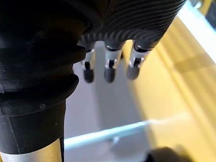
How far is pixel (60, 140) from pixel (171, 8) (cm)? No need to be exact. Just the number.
10
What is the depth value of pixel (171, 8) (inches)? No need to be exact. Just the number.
4
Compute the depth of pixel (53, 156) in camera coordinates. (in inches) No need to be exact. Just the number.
3
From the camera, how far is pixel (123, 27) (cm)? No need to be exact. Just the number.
11
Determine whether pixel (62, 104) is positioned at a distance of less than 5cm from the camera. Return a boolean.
false
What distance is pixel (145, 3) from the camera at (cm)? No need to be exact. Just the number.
8
